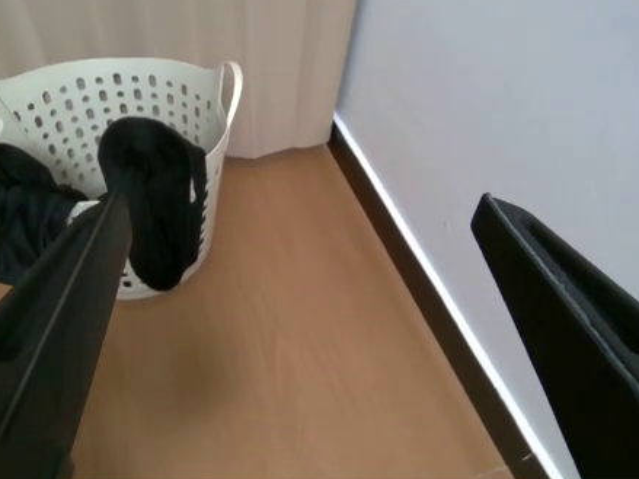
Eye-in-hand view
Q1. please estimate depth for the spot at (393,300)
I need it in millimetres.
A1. About 974 millimetres.

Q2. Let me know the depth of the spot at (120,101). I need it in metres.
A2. 0.903 metres or so.

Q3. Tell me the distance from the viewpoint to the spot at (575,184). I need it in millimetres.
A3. The depth is 588 millimetres.

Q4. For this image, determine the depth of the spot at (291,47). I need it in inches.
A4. Maybe 37.2 inches.

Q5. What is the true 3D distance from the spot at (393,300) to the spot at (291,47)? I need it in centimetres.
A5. roughly 54.4 centimetres

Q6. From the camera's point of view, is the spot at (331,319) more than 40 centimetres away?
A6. yes

